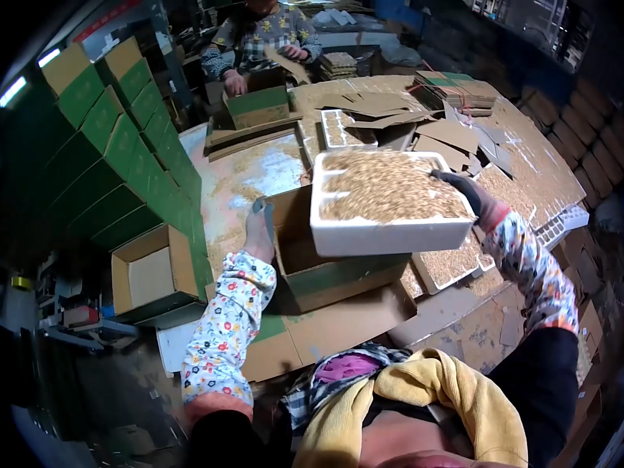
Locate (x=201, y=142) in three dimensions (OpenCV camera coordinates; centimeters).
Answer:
(-56.5, -45.8, 106.0)

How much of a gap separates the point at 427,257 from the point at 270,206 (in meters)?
0.487

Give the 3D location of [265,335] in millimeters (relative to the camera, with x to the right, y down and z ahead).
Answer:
(-117, 247, 544)

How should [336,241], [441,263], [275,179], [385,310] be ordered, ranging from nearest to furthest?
[336,241], [385,310], [441,263], [275,179]

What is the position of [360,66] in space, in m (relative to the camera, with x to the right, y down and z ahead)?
(0.548, -2.087, 2.402)

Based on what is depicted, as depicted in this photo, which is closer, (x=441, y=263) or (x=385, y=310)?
(x=385, y=310)

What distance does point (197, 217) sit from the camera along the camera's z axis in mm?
800

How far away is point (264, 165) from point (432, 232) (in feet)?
2.583

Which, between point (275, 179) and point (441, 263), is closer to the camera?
point (441, 263)

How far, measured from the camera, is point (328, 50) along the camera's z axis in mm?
2014

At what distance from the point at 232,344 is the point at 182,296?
277 mm

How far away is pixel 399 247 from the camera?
0.328m

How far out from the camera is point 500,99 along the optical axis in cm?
112.6

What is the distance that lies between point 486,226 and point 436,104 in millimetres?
912

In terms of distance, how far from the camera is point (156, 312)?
20.18 inches

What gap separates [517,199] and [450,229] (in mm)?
547

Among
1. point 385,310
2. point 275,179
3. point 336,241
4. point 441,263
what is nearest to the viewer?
point 336,241

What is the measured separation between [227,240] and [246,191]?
0.207m

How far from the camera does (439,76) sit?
0.940m

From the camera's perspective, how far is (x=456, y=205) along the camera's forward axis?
0.997ft

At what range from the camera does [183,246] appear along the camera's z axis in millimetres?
558

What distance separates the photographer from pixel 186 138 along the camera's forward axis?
1.080 meters
